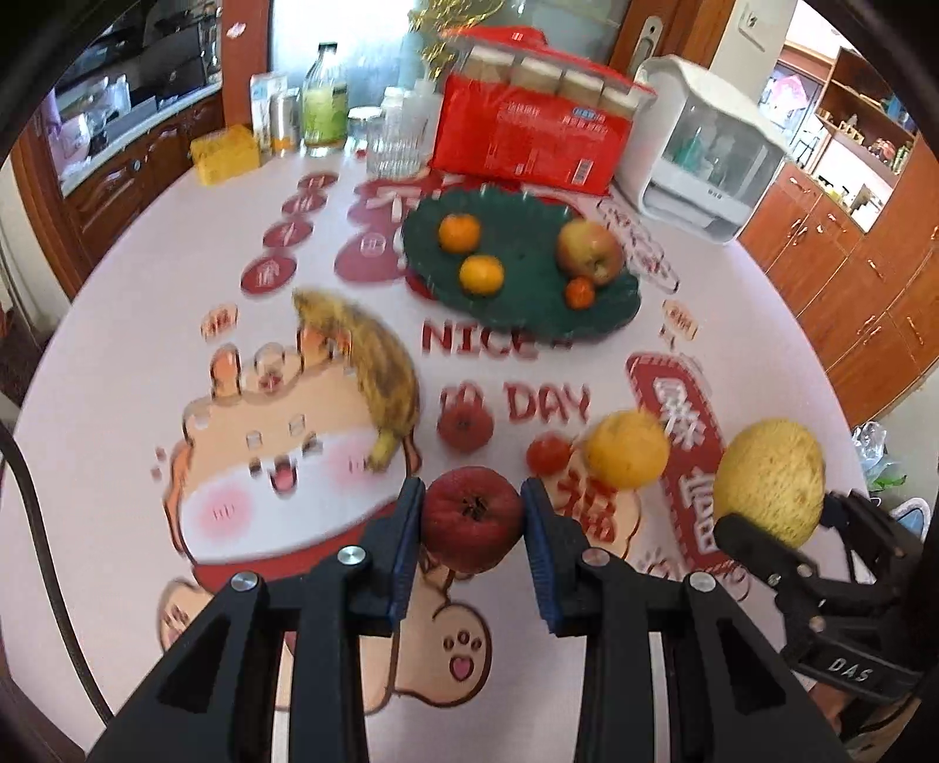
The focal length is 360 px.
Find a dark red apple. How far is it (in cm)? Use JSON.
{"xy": [474, 512], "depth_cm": 10.3}
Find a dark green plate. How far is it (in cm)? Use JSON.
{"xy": [520, 223], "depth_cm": 37.6}
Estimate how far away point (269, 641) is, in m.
0.057
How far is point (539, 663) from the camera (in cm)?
16.7
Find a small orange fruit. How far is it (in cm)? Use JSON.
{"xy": [461, 231], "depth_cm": 30.9}
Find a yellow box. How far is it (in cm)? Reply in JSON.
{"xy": [223, 155], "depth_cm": 34.8}
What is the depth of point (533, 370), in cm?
27.8
